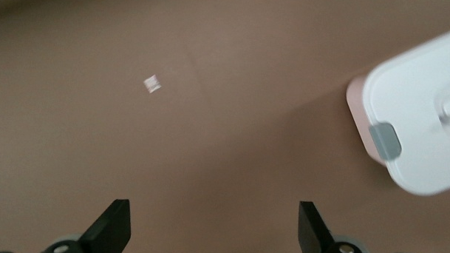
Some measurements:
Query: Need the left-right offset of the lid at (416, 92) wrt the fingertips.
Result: Right by 11.7 in
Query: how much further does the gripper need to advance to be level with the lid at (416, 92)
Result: 11.3 in
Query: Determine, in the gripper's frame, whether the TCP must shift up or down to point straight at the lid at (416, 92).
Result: Up
